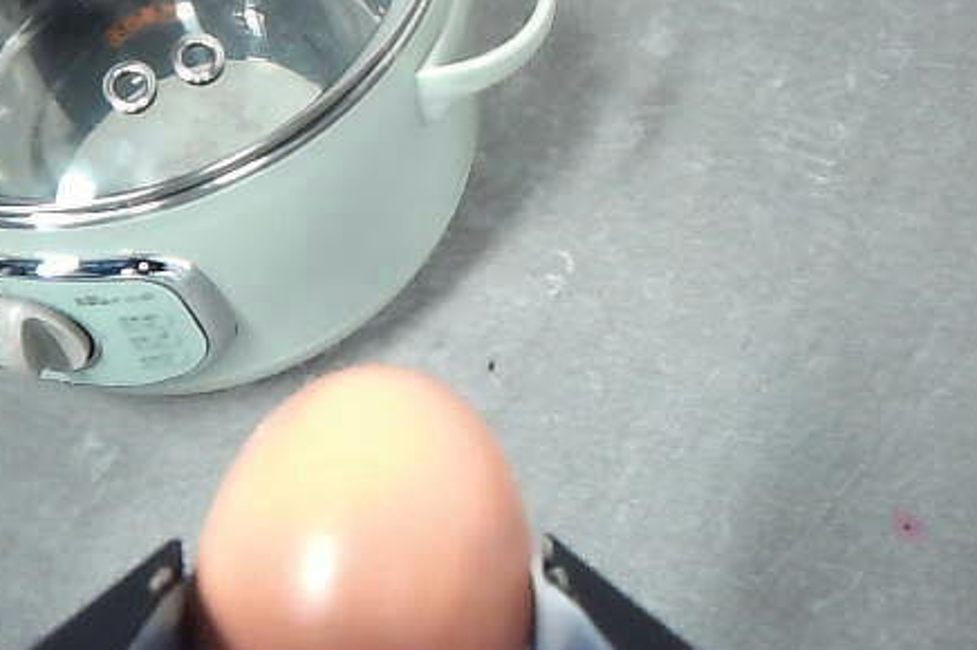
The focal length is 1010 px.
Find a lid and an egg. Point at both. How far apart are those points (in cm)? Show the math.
Lid: pixel (70, 72), depth ≈ 46.5 cm
Egg: pixel (359, 621), depth ≈ 10.5 cm
Difference across the image ≈ 21.0 cm
Depth difference = 46.5 − 10.5 = 36.0 cm
Straight-line distance = √(difference across the image² + depth difference²) = √(21.0² + 36.0²) = 41.7 cm
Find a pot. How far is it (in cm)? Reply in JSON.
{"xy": [151, 149], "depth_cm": 45.3}
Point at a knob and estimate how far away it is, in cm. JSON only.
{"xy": [36, 339], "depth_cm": 34.0}
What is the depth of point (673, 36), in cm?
47.9
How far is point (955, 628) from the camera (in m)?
0.345
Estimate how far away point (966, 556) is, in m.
0.355
